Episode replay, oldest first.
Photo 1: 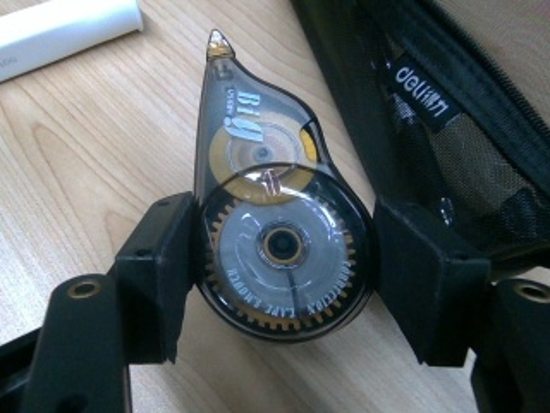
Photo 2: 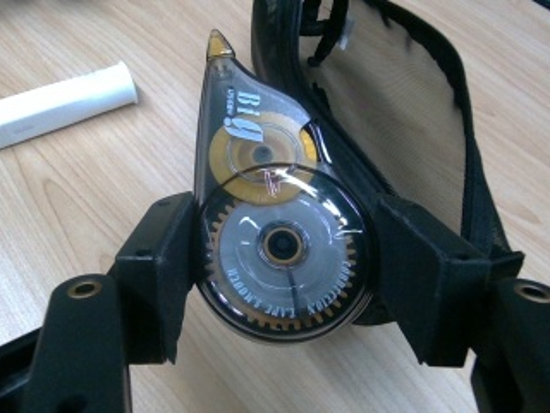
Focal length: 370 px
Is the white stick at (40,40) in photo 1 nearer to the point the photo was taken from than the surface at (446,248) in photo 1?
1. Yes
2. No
2

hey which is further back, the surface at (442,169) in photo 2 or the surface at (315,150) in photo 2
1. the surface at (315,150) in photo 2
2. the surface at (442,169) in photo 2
2

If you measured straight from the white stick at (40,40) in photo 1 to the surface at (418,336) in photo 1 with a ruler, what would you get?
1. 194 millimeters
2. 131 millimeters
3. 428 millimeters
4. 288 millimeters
1

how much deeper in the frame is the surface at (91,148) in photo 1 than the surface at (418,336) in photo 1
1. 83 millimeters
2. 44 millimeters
1

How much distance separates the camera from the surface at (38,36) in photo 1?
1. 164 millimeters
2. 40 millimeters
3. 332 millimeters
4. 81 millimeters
1

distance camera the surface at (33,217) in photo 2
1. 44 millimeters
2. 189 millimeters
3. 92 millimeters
2

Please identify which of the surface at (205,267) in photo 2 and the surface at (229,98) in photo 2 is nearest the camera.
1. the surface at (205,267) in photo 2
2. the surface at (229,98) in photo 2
1

